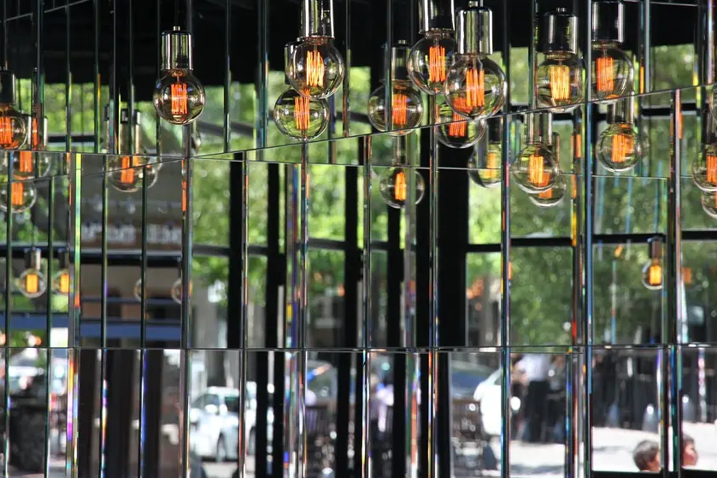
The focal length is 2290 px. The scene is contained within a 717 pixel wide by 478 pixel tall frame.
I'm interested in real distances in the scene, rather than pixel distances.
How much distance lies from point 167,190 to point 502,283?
9.20 ft

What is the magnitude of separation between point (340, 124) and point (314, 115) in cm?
676

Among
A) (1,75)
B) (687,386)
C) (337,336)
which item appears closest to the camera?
(1,75)

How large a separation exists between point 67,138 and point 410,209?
2.89 meters

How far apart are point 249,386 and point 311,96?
811 cm

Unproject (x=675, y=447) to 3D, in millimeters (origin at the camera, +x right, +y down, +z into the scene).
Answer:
(1856, 1221, 13394)

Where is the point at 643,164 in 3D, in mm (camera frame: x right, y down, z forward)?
(1693, -441, 13566)

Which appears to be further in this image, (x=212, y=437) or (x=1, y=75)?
(x=212, y=437)

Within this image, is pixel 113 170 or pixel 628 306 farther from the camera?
pixel 113 170

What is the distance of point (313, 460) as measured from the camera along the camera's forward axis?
1588cm

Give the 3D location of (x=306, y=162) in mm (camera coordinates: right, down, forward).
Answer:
(-367, -541, 16110)

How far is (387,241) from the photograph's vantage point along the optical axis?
15.8 meters

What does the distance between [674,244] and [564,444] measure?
167 centimetres

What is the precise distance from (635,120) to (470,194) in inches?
84.1

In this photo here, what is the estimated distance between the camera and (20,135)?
10.8 meters

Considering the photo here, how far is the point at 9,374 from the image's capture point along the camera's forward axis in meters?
17.8

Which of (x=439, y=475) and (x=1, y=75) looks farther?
(x=439, y=475)

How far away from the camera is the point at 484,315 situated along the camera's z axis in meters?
15.3

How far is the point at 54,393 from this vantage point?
56.4 ft

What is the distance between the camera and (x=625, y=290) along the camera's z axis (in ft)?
45.9

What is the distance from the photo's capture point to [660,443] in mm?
13566

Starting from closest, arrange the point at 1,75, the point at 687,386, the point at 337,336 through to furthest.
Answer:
1. the point at 1,75
2. the point at 687,386
3. the point at 337,336

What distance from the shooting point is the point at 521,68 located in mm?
14489
